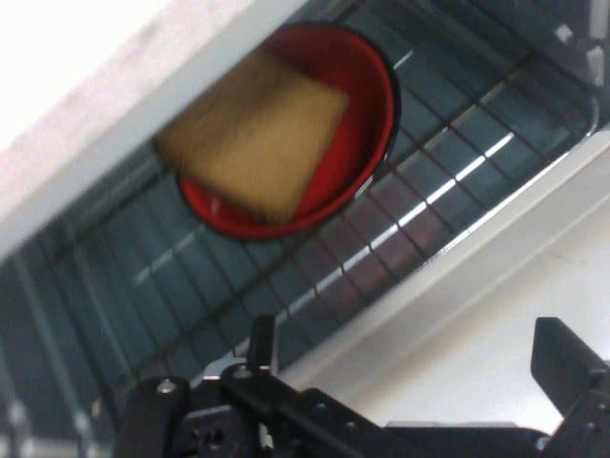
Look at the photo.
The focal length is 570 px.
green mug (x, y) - Not visible.
